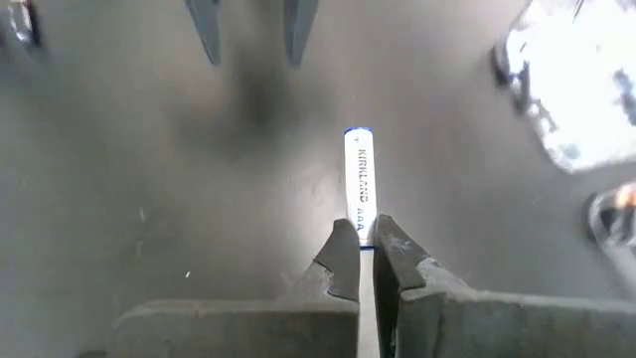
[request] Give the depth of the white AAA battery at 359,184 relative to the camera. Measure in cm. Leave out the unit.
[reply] 10.9
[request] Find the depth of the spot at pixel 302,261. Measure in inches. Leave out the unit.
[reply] 8.3
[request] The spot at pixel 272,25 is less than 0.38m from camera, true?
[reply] Yes.
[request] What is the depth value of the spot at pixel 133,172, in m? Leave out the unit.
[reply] 0.209
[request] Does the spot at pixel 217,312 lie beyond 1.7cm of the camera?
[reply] Yes.
